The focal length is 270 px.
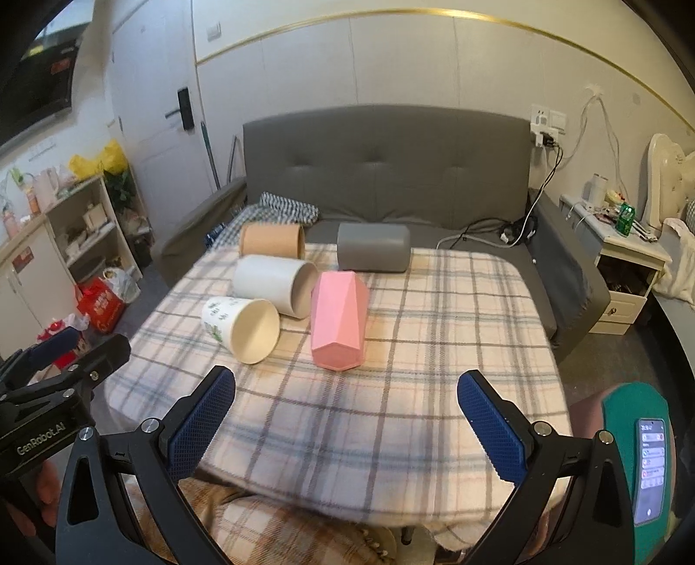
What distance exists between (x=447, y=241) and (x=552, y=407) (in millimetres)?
737

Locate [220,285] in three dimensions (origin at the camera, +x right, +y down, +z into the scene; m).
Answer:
(-0.210, -0.011, 0.411)

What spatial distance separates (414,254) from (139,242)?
201.7 cm

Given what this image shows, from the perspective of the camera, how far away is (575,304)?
1.570 feet

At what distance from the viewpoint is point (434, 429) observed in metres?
0.21

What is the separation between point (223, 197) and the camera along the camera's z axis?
1.00 m

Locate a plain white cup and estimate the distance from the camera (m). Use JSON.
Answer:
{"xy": [273, 283], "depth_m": 0.302}

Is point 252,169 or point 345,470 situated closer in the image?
point 345,470

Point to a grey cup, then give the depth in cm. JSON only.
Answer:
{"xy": [373, 247], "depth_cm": 36.5}

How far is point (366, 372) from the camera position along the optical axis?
0.883 feet

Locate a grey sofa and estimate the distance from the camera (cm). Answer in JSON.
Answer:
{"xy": [391, 173], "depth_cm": 89.5}

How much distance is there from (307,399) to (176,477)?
20.4cm

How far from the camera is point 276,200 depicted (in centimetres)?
103.0

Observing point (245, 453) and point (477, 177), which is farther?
point (477, 177)

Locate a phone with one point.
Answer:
(649, 469)

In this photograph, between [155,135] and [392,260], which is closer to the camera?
[392,260]

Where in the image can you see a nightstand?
(629, 270)

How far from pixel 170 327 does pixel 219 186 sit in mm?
1022

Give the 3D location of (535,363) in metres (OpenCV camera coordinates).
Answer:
(0.217, 0.083, 0.245)

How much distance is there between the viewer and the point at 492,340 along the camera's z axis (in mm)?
281

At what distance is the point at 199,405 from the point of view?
0.242ft

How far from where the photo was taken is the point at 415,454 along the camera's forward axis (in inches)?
7.65

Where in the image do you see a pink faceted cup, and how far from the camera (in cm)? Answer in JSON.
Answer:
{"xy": [339, 319], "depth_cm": 25.6}
